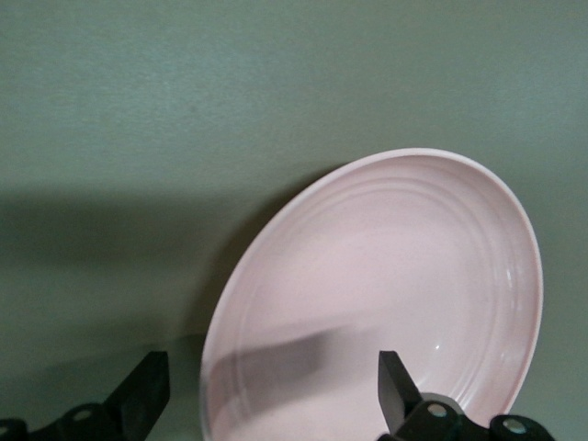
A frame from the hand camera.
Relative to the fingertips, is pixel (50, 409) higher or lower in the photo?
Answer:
Lower.
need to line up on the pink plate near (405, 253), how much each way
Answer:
Right by 6.9 cm and up by 4.4 cm.
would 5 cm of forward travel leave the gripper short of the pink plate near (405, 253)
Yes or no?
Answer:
No.
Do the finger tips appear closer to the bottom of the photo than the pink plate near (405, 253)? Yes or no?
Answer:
Yes.
